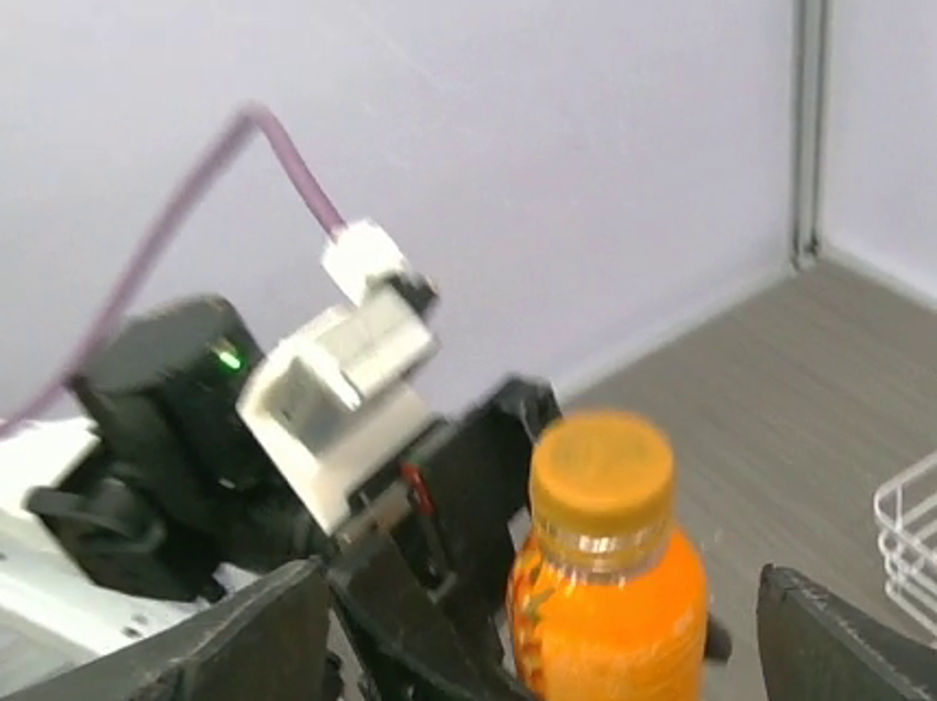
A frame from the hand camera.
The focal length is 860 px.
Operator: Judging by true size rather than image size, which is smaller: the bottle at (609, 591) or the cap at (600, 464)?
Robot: the cap
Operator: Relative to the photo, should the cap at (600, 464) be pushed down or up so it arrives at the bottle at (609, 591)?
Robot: down
